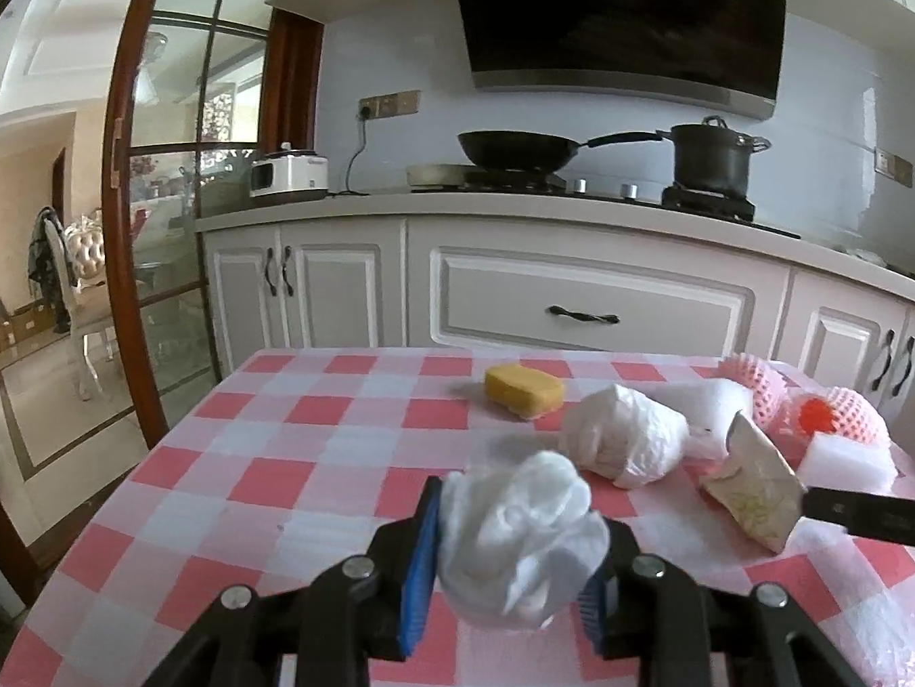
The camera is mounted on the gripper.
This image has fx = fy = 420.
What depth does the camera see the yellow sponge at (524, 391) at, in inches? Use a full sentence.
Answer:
The distance between the lens and the yellow sponge at (524, 391) is 14.2 in.
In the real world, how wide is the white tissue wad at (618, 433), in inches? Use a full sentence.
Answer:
From the image, the width of the white tissue wad at (618, 433) is estimated at 2.5 in.
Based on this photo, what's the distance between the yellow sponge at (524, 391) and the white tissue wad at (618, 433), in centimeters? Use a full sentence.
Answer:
The distance separating the yellow sponge at (524, 391) and the white tissue wad at (618, 433) is roughly 11.8 cm.
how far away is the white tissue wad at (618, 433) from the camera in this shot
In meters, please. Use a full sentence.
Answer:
The estimated depth of the white tissue wad at (618, 433) from the camera is 0.260 m.
